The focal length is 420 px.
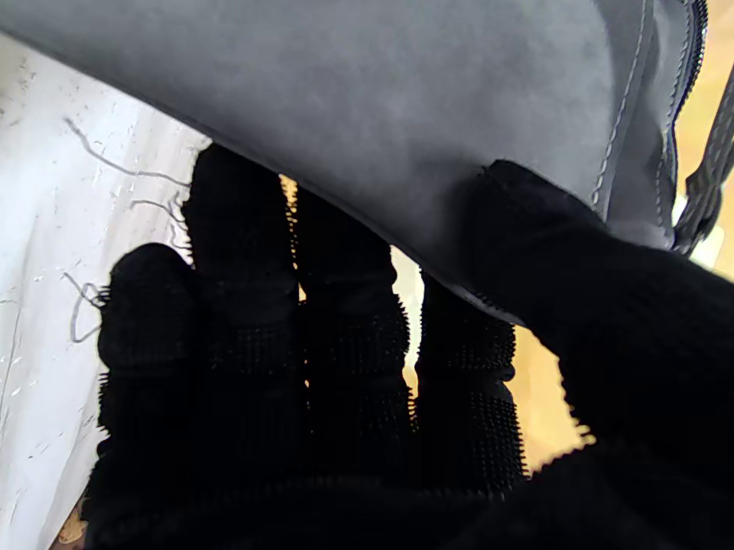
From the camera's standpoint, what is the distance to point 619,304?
6.0 centimetres

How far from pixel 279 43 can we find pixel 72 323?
25.7 cm

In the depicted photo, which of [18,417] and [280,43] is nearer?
[280,43]

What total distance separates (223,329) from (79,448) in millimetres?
446

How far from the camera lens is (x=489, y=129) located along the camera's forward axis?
0.11 m

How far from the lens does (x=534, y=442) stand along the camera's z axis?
527mm

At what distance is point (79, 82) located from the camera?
163 mm

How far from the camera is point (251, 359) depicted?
0.09m

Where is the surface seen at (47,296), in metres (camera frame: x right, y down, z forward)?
(-0.173, 0.011, 0.221)

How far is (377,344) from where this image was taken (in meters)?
0.09

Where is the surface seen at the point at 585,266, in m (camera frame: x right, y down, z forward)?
(0.035, -0.001, 0.067)

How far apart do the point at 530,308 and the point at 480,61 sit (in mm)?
69

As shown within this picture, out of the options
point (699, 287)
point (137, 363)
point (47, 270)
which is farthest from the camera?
point (47, 270)

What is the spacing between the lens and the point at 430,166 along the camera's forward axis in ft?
0.33

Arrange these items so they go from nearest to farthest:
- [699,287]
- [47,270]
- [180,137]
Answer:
[699,287] < [47,270] < [180,137]

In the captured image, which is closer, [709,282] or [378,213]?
[709,282]

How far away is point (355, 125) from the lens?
0.308ft

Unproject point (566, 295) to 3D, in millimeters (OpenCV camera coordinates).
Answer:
(32, 3, 67)

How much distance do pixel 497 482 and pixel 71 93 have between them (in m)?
0.20

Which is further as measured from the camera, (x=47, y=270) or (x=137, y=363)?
(x=47, y=270)

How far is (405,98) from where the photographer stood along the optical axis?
0.321ft

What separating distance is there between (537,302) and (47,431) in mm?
392

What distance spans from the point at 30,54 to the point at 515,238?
0.17m
